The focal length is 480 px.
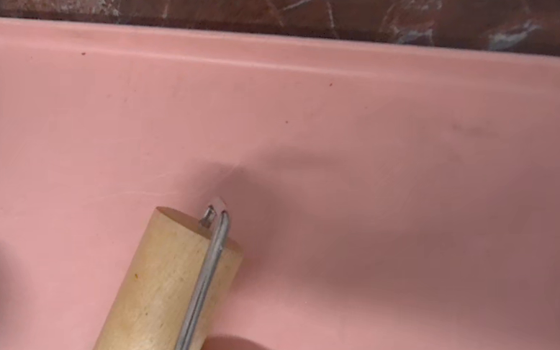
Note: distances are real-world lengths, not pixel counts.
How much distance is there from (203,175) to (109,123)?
56 mm

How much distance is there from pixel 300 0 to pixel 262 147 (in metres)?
0.066

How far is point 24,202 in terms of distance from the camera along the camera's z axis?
9.13 inches

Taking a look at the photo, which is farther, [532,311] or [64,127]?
[64,127]

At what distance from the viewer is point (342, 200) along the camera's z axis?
0.215 m

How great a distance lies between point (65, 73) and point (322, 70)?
13.0cm

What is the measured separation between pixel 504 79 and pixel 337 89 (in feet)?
0.200

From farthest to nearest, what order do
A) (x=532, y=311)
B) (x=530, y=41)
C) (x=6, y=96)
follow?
(x=6, y=96) → (x=530, y=41) → (x=532, y=311)

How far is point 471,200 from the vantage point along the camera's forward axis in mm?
210

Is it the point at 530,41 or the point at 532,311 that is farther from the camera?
the point at 530,41

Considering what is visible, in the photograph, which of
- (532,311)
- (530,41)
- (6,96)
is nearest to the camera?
(532,311)

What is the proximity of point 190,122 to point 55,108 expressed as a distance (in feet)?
0.247

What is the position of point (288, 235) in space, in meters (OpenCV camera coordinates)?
(0.002, 0.025, 0.214)

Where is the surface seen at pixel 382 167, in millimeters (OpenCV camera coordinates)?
(39, -2, 216)

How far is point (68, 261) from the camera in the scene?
22.3cm

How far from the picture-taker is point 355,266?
0.209 metres

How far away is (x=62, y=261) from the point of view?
22.3cm

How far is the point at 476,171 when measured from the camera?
21.2 centimetres

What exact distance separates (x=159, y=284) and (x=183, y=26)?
127 mm

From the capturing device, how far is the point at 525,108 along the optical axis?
0.214 meters

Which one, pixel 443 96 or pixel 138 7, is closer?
pixel 443 96

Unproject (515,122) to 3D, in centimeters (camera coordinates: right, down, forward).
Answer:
(8.6, -1.7, 21.4)

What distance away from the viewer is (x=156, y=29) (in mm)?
230
